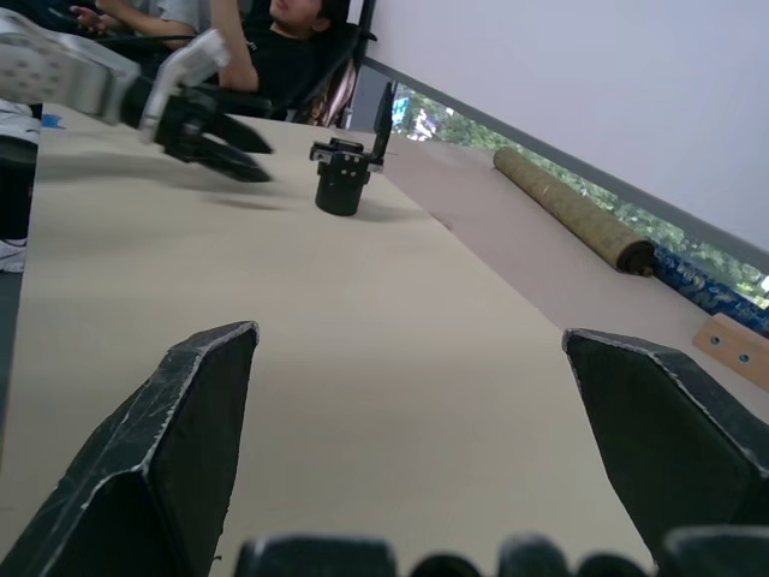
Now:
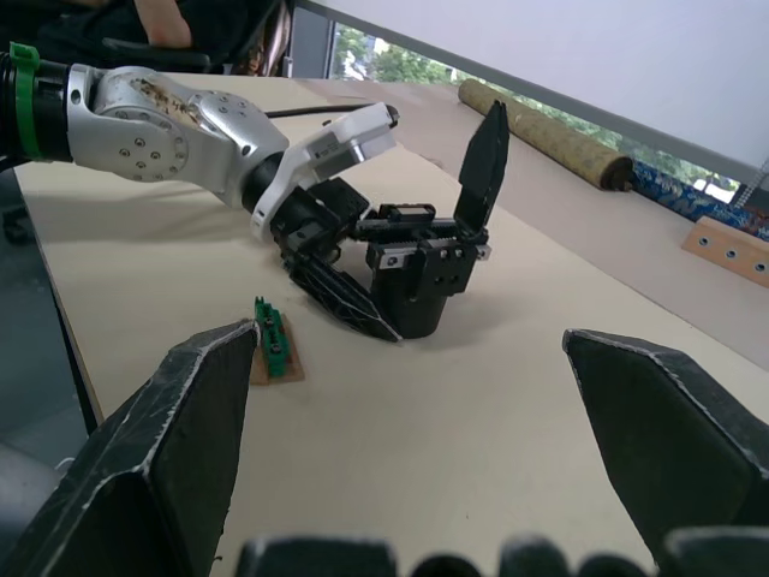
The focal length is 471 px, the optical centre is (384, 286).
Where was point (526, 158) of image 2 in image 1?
[546, 228]
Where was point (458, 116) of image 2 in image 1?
[487, 180]
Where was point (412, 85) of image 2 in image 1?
[452, 147]
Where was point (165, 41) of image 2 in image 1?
[233, 84]
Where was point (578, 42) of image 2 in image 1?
[622, 121]
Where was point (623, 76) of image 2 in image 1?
[664, 159]
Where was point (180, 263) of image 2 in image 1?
[148, 288]
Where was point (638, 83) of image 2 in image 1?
[680, 167]
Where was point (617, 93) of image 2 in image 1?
[657, 175]
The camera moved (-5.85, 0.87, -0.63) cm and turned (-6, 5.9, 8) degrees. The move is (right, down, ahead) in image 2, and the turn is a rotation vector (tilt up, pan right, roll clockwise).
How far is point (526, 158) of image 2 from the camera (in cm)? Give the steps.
Match in image 1: (546, 228)
Lens distortion: small
With the camera's turn undone = (546, 228) rotated by (6, -5.9, -8) degrees = (483, 161)
Parallax in x = 483 − 526 = -43 px
Pixels from centre = 483 − 384 = 99 px
Depth = (focal length × move right − pixels from centre × move ahead) / parallax = (471 × (-5.85) − 99 × (-0.63)) / (-43) = (-2755.35 − (-62.37)) / (-43) = -2692.98 / (-43) = 62.6 cm
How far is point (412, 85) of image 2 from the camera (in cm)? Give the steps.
Match in image 1: (452, 147)
Lens distortion: small
With the camera's turn undone = (452, 147) rotated by (6, -5.9, -8) degrees = (381, 88)
Parallax in x = 381 − 412 = -31 px
Pixels from centre = 381 − 384 = -3 px
Depth = (focal length × move right − pixels from centre × move ahead) / parallax = (471 × (-5.85) − (-3) × (-0.63)) / (-31) = (-2755.35 − 1.89) / (-31) = -2757.24 / (-31) = 88.9 cm
